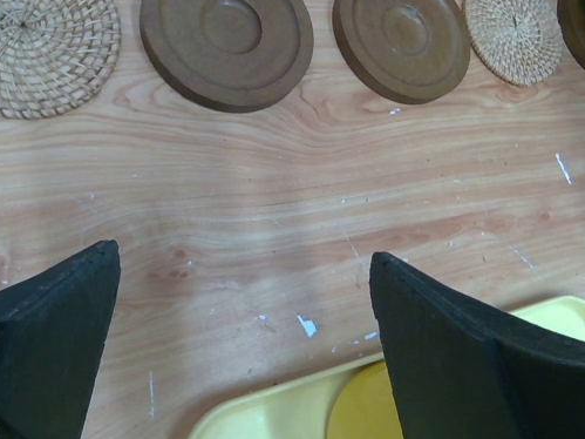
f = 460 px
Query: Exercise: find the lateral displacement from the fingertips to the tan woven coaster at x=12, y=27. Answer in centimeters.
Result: left 12.8
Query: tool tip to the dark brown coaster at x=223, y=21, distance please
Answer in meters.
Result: 0.185
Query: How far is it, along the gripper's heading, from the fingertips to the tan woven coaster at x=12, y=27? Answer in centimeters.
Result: 14.4
